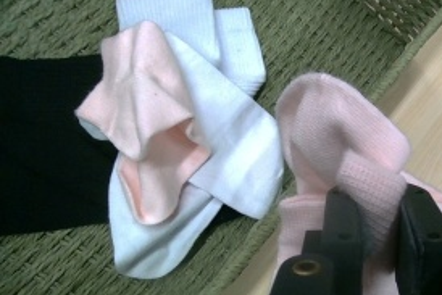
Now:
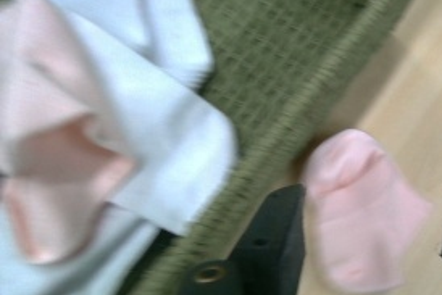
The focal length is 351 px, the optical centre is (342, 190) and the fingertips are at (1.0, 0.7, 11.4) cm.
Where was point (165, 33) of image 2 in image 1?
[230, 48]
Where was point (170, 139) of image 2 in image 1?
[233, 135]
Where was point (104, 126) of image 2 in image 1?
[194, 125]
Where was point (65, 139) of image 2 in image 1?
[167, 134]
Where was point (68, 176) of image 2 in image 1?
[167, 161]
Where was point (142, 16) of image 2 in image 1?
[215, 35]
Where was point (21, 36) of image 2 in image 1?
[141, 54]
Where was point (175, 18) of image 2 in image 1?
[237, 35]
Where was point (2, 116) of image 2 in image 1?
[139, 119]
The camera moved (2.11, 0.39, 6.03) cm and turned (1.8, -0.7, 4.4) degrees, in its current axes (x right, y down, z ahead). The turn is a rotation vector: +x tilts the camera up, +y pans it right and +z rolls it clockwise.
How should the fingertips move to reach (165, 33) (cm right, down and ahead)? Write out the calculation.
Same point in image 1: (230, 48)
Lens distortion: small
Corrected for the turn = (230, 48) rotated by (-1.8, 0.7, -4.4) degrees = (226, 70)
Parallax in x = 226 - 165 = 61 px
Pixels from centre = 226 - 342 = -116 px
Depth = (focal length · move right - pixels from centre · move ahead) / parallax = (351 · 2.11 - (-116) · 6.03) / 61 = (740.61 - (-699.48)) / 61 = 1440.09 / 61 = 23.6 cm
Right of the camera ≈ -12.0 cm
Down from the camera ≈ -10.7 cm
Offset = (right, down, depth) - fingertips = (-12.0, -10.7, 23.6) - (1.0, 0.7, 11.4) = (-13.0, -11.4, 12.2) cm
Would closing now pinch that exact spot? no
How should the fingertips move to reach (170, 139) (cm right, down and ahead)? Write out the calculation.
Same point in image 1: (233, 135)
Lens distortion: small
Corrected for the turn = (233, 135) rotated by (-1.8, 0.7, -4.4) degrees = (235, 155)
Parallax in x = 235 - 170 = 65 px
Pixels from centre = 235 - 342 = -107 px
Depth = (focal length · move right - pixels from centre · move ahead) / parallax = (351 · 2.11 - (-107) · 6.03) / 65 = (740.61 - (-645.21)) / 65 = 1385.82 / 65 = 21.3 cm
Right of the camera = (x - centre x) · depth / focal length = (170 - 342) · 21.3 / 351 = -10.4 cm
Down from the camera = (y - centre y) · depth / focal length = (139 - 190) · 21.3 / 351 = -3.1 cm
Offset = (right, down, depth) - fingertips = (-10.4, -3.1, 21.3) - (1.0, 0.7, 11.4) = (-11.4, -3.8, 9.9) cm
Would closing now pinch that exact spot? no
